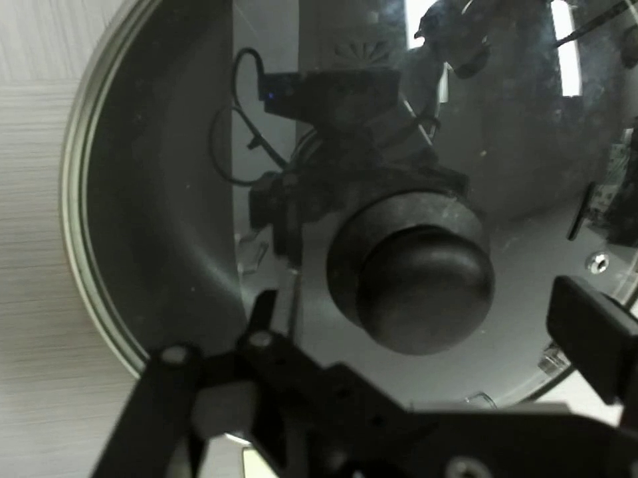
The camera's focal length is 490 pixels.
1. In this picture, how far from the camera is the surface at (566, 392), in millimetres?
The surface at (566, 392) sits about 406 mm away.
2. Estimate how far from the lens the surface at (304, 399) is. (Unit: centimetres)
Roughly 9 cm from the viewpoint.
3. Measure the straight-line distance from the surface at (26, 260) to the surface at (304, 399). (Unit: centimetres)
Around 27 cm, point to point.
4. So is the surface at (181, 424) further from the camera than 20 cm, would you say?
Nope
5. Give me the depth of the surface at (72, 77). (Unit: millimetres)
About 260 mm.
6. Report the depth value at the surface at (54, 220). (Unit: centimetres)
The camera is 29 cm from the surface at (54, 220).
